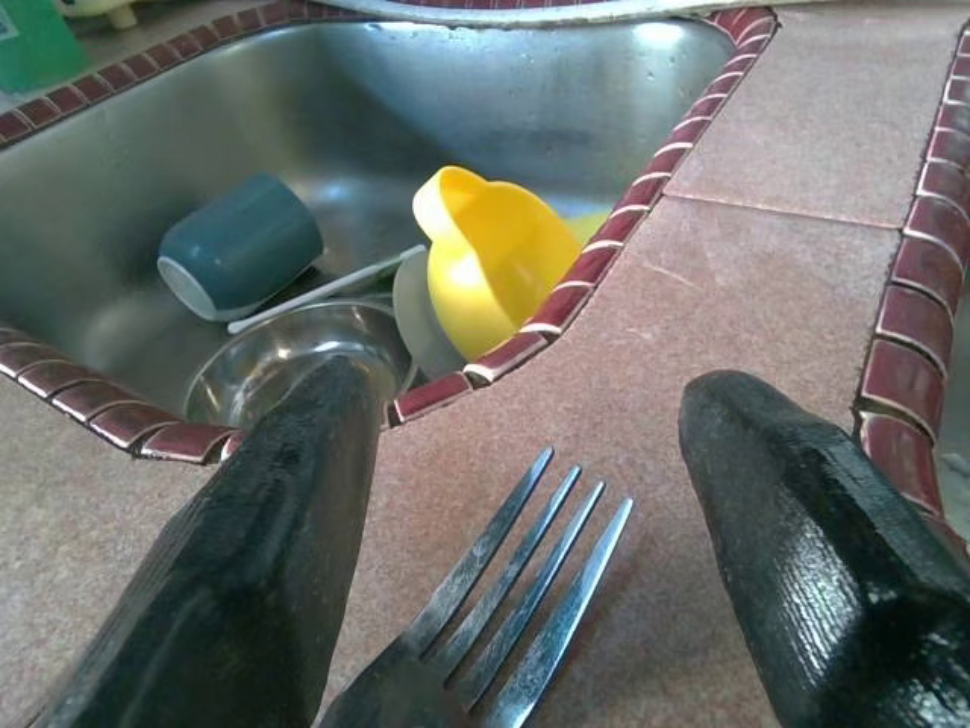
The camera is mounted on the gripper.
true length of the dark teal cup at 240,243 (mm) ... 109
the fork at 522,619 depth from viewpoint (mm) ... 97
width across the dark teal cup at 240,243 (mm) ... 77
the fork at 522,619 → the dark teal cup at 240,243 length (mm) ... 382
